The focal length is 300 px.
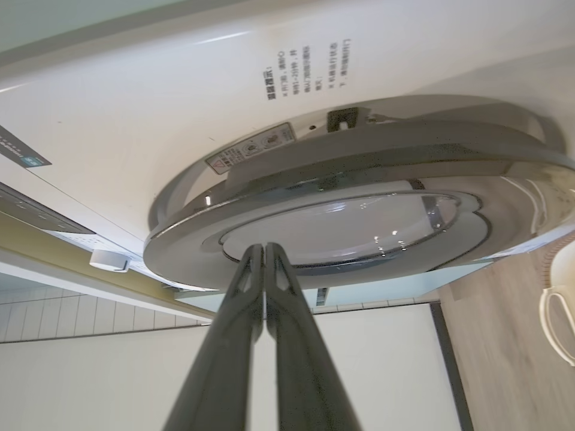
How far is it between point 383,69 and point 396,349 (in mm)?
1244

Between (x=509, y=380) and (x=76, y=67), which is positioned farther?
(x=509, y=380)

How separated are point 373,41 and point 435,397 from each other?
4.368ft

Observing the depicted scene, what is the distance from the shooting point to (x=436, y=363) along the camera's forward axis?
115.2 centimetres

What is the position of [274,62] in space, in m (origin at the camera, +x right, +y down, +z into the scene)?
(-0.006, -0.071, 0.135)

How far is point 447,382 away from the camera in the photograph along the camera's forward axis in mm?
1126

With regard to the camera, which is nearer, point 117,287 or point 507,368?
point 117,287

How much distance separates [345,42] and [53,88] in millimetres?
141

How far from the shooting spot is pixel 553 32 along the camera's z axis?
13.5 cm

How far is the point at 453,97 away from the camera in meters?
0.170

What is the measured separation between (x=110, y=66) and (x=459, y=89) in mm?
179

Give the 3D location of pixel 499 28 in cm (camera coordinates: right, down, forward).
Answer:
(9.4, -8.3, 13.1)

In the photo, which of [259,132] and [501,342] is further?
[501,342]

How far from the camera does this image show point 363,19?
12.2 centimetres

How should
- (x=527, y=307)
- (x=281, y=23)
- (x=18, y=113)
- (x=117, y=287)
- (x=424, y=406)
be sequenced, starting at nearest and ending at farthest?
(x=281, y=23)
(x=18, y=113)
(x=117, y=287)
(x=527, y=307)
(x=424, y=406)

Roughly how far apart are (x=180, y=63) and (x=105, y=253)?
30.1 cm

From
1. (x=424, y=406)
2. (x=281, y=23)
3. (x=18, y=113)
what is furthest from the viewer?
(x=424, y=406)

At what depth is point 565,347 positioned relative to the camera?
16.82 inches

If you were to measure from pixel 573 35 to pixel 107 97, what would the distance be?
8.89 inches

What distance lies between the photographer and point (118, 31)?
11.5 cm

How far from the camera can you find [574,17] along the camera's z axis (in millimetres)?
127

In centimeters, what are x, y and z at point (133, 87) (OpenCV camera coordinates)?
(-7.6, -6.3, 13.8)

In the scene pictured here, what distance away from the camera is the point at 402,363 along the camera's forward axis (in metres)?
1.152
